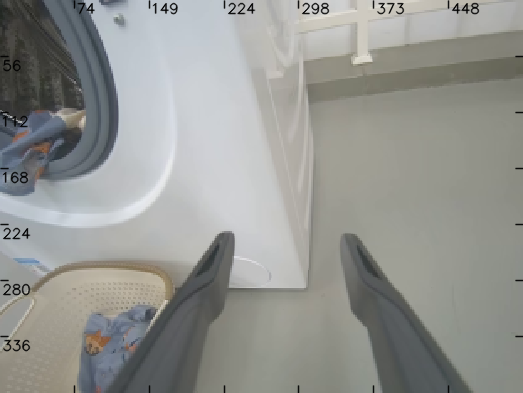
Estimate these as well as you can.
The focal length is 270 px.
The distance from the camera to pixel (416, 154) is 628mm.
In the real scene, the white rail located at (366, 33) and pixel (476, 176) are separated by 590mm, point to point.
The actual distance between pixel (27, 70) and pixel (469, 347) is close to 840mm.
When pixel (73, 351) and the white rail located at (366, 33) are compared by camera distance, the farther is the white rail located at (366, 33).
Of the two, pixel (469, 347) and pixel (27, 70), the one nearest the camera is pixel (469, 347).
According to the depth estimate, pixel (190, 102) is 226mm from the camera.
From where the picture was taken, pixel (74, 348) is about 490mm away.
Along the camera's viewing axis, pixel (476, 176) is 538mm out.
